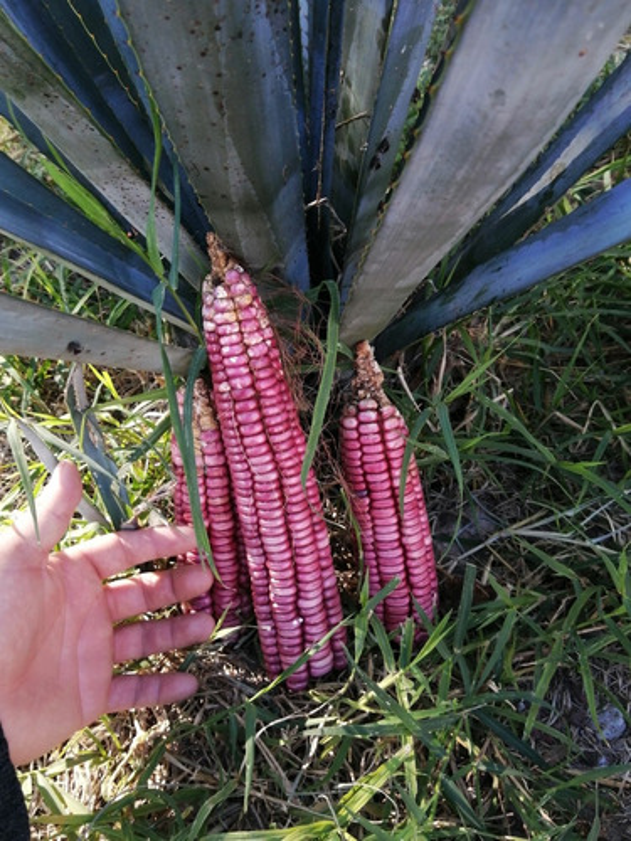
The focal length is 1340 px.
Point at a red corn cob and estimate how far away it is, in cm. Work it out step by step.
Pixel: (271, 478)
Opposite edges: (211, 236), (305, 683)
Apparent span = √((305 − 211)² + (683 − 236)²) = 457 px
Actual span ≈ 26.5 cm
Distance from the camera = focal length × actual span / apparent span = 1340 × 26.5 / 457 = 77.7 cm
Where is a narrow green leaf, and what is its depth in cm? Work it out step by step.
Pixel: (184, 433)
Opposite edges: (164, 285), (214, 574)
Apparent span = √((214 − 164)² + (574 − 285)²) = 293 px
Actual span ≈ 15.3 cm
Distance from the camera = focal length × actual span / apparent span = 1340 × 15.3 / 293 = 70.0 cm
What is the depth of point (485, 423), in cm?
93.4
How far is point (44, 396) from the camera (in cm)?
101.1
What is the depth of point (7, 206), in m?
0.670
